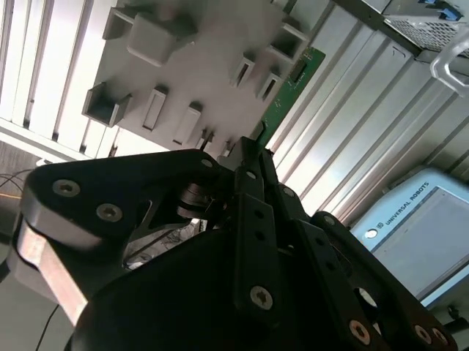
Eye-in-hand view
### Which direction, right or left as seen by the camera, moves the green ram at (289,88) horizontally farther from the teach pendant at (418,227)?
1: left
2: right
1

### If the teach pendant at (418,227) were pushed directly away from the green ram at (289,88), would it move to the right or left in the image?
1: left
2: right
2

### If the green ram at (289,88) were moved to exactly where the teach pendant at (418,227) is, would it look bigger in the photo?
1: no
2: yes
1

